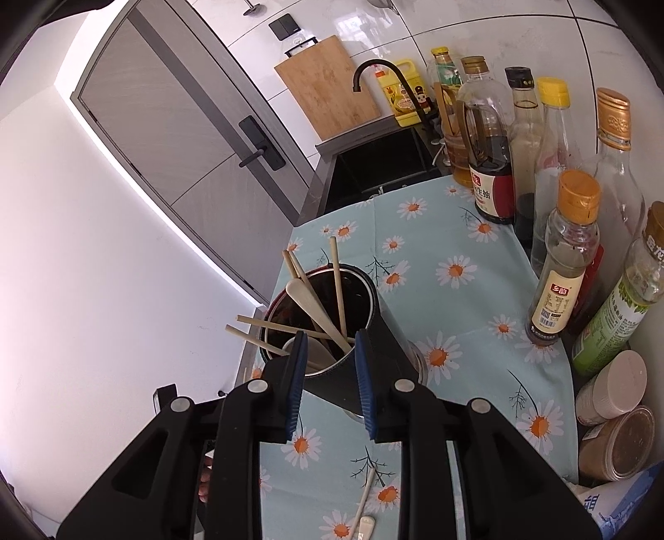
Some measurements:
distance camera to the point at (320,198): 0.696 m.
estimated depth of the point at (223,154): 1.009 m.
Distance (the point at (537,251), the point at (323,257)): 0.385 m.
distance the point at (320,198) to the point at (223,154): 0.658 m.
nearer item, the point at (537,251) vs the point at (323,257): The point at (537,251).
